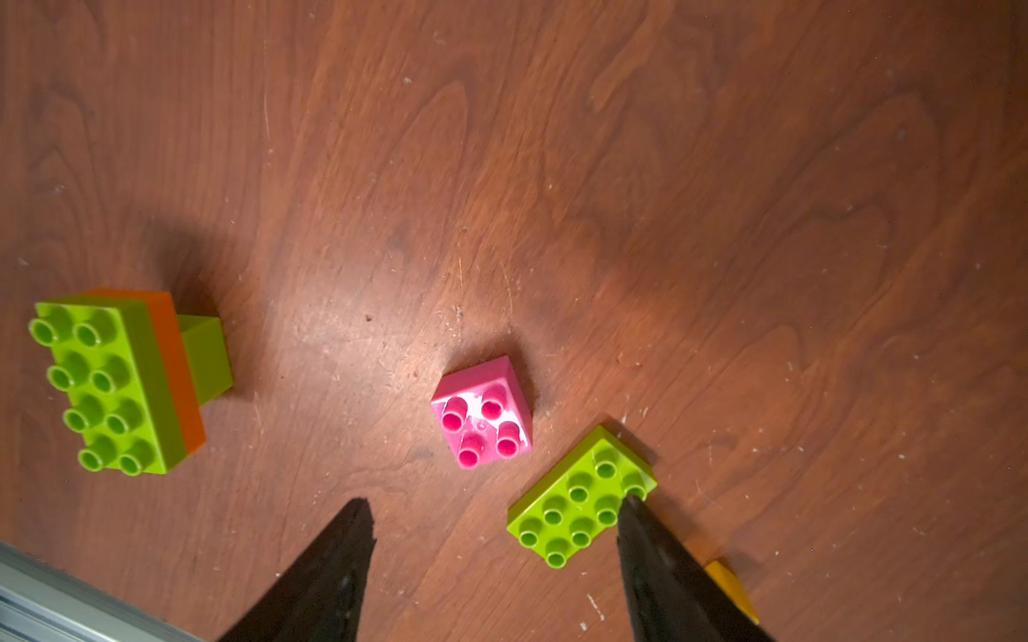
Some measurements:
Suppose something hits the lime green lego brick at (201, 328) on the side next to the pink brick at (480, 406). Does the lime green lego brick at (201, 328) move right or left in the image?
left
If the long lime green brick at (569, 506) were pushed straight toward the lime green lego brick at (201, 328), which way would it move from the camera's view, right or left?
left
Would a negative result for the width of the long lime green brick at (569, 506) minus the width of the lime green lego brick at (201, 328) indicate a calculation mistake?
yes
Would a line sliding down from the top of the photo reach the pink brick at (480, 406) before the long lime green brick at (569, 506)?
yes
If you swept your eyes down from the top edge of the picture, which of the long lime green brick at (569, 506) or the pink brick at (480, 406) would you come to first?
the pink brick
